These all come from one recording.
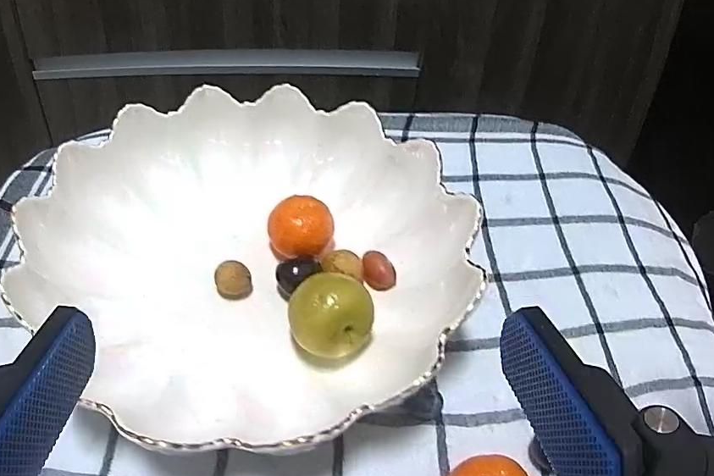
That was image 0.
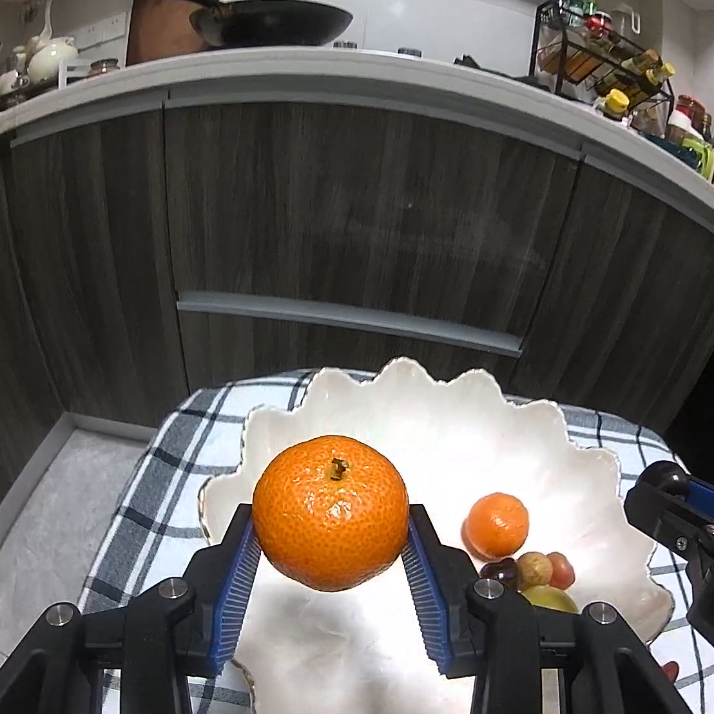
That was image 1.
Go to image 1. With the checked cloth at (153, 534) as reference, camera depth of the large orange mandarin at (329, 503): closer.
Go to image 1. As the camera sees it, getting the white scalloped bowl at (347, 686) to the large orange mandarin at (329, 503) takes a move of 0.9cm left, 11.9cm up and 7.4cm back.
